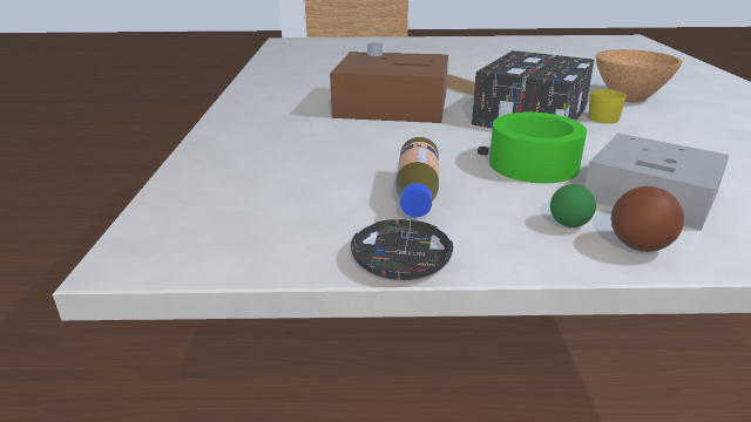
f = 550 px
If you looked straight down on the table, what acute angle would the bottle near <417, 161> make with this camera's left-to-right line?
approx. 84°
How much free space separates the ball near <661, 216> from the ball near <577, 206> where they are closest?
approx. 1.6 cm
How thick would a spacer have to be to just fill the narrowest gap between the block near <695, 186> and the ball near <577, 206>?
approx. 4.1 cm
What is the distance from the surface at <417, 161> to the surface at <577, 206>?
approx. 15.8 cm
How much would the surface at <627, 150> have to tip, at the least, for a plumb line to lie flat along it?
approx. 90°
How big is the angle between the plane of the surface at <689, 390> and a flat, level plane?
approx. 0°
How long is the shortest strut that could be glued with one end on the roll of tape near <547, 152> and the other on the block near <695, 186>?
approx. 2.4 cm
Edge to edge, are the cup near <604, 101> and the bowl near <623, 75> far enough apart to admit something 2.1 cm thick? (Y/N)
Y
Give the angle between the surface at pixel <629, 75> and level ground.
approx. 66°
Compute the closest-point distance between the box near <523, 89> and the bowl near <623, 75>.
approx. 4.2 cm
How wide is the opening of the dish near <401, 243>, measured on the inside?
approx. 8.4 cm
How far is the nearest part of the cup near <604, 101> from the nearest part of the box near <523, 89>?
approx. 0.9 cm
